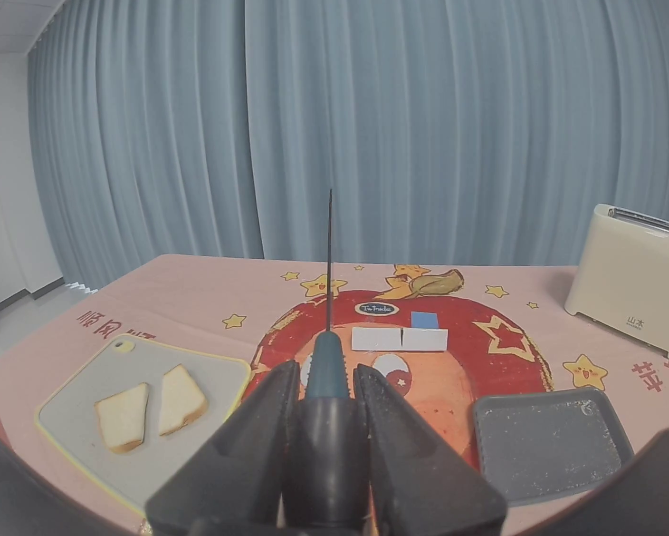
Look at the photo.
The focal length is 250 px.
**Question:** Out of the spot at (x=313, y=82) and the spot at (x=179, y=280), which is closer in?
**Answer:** The spot at (x=179, y=280)

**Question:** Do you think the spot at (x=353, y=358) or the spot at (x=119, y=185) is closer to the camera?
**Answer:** The spot at (x=353, y=358)

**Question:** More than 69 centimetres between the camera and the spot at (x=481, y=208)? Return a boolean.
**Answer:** True

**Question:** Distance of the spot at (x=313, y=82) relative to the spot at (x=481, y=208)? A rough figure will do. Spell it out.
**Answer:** Eighty-two centimetres

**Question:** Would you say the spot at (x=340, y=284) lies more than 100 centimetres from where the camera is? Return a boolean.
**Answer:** False

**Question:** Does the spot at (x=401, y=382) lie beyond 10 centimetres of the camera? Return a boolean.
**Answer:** True

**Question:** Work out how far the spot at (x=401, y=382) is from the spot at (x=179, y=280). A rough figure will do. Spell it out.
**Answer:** Forty-eight centimetres

